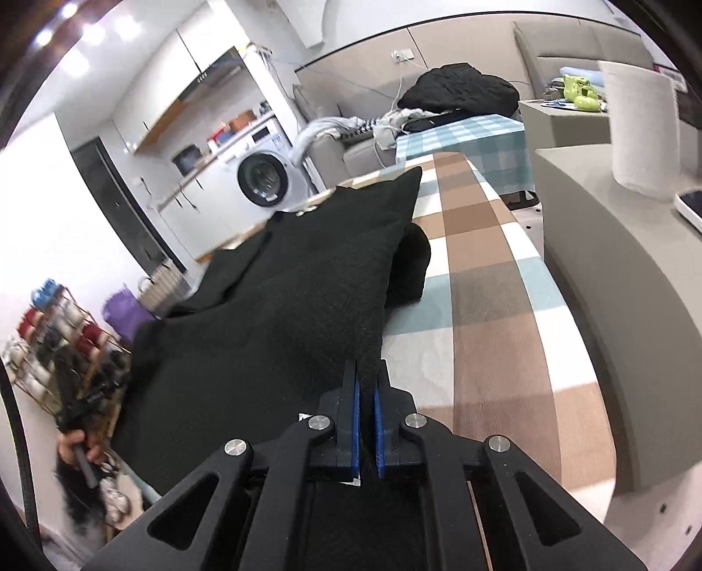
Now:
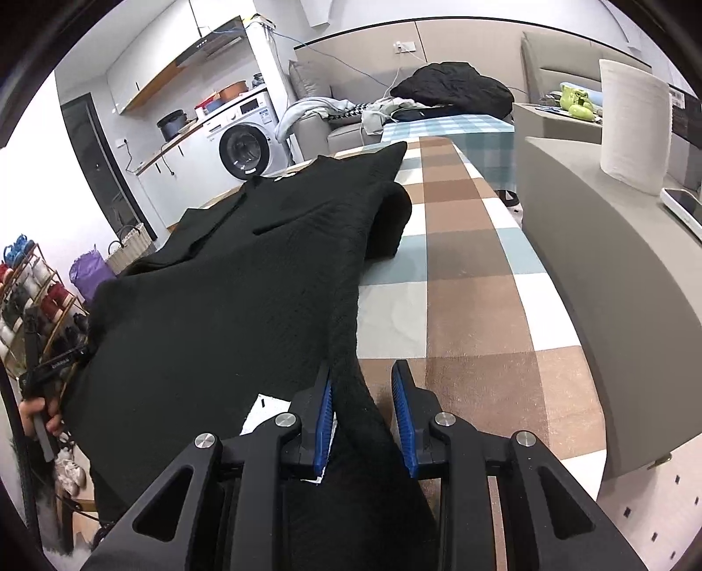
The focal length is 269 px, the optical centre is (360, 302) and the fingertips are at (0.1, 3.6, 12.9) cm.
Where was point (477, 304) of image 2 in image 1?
[499, 346]
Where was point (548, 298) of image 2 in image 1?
[567, 334]
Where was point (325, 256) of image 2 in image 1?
[351, 299]
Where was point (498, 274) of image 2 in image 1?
[519, 313]
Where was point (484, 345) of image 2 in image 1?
[506, 389]
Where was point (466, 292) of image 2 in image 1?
[489, 335]
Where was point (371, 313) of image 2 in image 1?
[402, 364]
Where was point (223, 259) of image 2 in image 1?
[256, 302]
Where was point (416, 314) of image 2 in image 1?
[444, 361]
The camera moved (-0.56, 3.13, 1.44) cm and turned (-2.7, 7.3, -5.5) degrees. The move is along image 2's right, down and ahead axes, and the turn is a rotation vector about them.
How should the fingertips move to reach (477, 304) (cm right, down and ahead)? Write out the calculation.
Same point in image 1: (499, 346)
Lens distortion: too large to triangulate
Depth by eye ≈ 17.2 cm
Right of the camera ≈ 8.0 cm
Down from the camera ≈ 0.1 cm
Offset = (right, down, depth) - fingertips = (8.0, 0.1, 17.2) - (0.1, 3.6, 12.9) = (7.9, -3.5, 4.3) cm
Is that point where the fingertips would close? no
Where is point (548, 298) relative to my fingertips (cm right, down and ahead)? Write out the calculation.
Same point in image 1: (567, 334)
Lens distortion: too large to triangulate
Depth by eye ≈ 15.6 cm
Right of the camera ≈ 13.2 cm
Down from the camera ≈ -0.3 cm
Offset = (right, down, depth) - fingertips = (13.2, -0.3, 15.6) - (0.1, 3.6, 12.9) = (13.1, -3.9, 2.7) cm
Is that point where the fingertips would close? no
